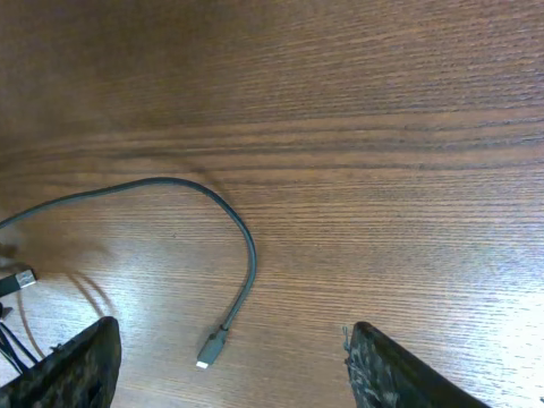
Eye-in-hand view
- What's the left/right, up/down, in/out move that gets the jaws onto the small plug near (212, 347)?
- 1.9 centimetres to the left, 13.3 centimetres down, 12.5 centimetres forward
